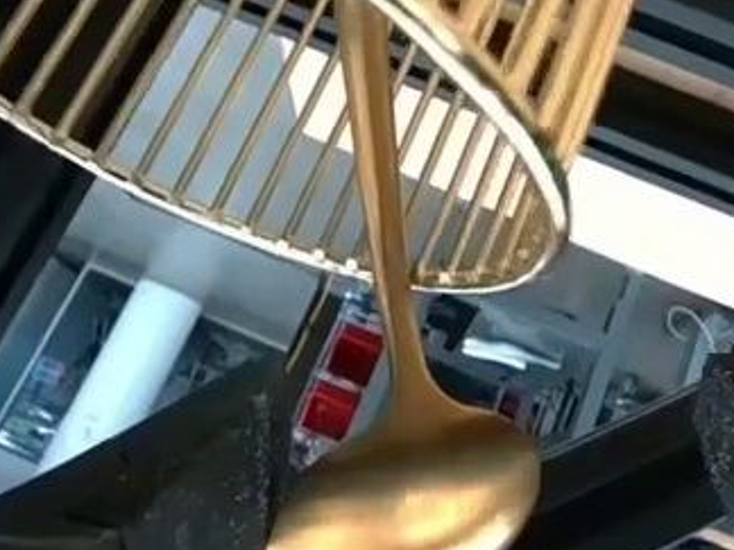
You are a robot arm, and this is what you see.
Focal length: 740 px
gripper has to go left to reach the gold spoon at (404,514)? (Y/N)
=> Y
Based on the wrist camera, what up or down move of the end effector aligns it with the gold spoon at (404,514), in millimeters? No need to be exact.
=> down by 14
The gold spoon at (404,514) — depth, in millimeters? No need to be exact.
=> 100
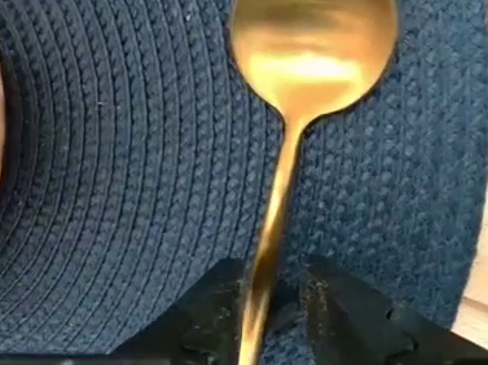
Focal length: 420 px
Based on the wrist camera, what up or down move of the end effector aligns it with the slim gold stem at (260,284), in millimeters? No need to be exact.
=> down by 8
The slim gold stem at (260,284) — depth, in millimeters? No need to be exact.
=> 116
